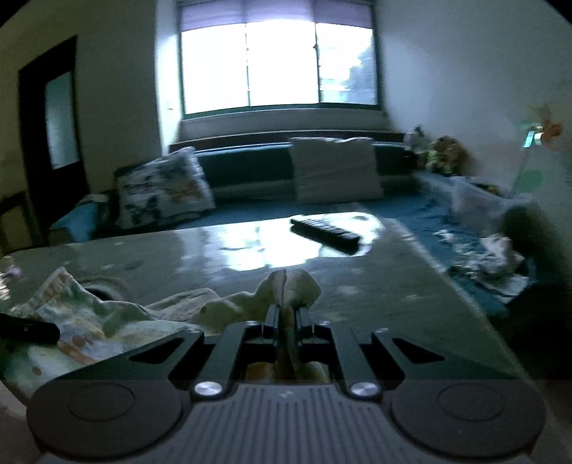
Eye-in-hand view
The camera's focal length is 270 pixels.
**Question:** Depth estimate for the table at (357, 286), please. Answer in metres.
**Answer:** 0.361 m

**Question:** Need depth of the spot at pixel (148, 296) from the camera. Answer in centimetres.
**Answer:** 35.6 cm

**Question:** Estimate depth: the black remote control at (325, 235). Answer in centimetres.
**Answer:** 49.3 cm

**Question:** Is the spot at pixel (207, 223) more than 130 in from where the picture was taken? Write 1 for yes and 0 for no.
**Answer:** 0

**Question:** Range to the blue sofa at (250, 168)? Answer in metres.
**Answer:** 1.801 m

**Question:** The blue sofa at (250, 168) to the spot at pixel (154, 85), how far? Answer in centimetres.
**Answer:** 104.5 cm

